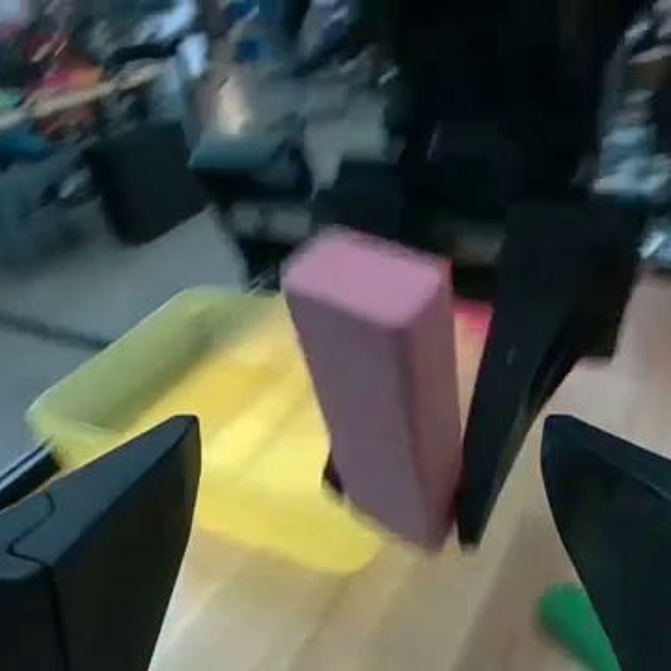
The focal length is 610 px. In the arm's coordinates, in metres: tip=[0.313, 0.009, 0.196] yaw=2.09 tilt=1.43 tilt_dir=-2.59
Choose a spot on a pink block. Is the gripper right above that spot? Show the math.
Pink block: pixel (371, 381)
Spot straight below the gripper: (378, 446)
Gap right in the image: about 0.000 m
Gap up in the image: about 0.002 m
Image right, in the arm's axes = (cos(yaw), sin(yaw)) = (cos(2.09), sin(2.09)) = (-0.496, 0.868)
Image up, in the arm's axes = (-sin(yaw), cos(yaw)) = (-0.868, -0.496)
Move = gap right * image right + gap up * image up = 0.000 * (-0.496, 0.868) + 0.002 * (-0.868, -0.496) = (-0.002, -0.001) m
Goal = tip + move = (0.313, 0.009) + (-0.002, -0.001) = (0.311, 0.008) m
Distance to move = sqrt((-0.002)^2 + (-0.001)^2) = 0.002 m
Lined up (within 0.02 m)? 0.002 < 0.02, so yes
